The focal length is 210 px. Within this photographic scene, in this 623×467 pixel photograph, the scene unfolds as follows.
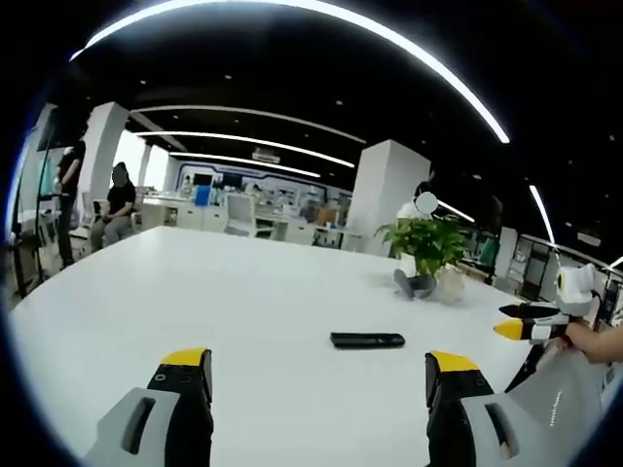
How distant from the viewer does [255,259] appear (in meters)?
0.74

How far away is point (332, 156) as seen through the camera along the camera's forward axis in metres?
4.23

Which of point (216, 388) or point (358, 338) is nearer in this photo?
point (216, 388)

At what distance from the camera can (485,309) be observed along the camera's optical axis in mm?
625

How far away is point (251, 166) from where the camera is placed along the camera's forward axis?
4.42 m

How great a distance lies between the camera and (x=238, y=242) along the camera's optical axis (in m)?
0.92

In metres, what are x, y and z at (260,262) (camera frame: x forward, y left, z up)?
(0.714, 0.221, -0.043)

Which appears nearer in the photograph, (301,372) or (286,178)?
(301,372)

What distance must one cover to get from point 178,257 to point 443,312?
876mm

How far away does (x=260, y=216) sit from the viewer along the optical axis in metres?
2.52

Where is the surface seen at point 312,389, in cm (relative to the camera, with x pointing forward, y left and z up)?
(22.6, 1.2, -18.3)

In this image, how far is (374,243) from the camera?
2891 millimetres

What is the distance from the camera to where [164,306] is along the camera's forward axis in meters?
0.30

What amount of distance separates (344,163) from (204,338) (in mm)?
4675

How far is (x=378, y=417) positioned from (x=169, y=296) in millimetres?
429

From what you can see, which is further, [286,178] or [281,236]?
[286,178]

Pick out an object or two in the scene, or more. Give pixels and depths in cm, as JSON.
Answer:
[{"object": "white table", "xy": [243, 292], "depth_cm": 45.8}, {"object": "black remote control", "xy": [367, 340], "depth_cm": 34.7}]

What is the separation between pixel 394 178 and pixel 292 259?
2.68m
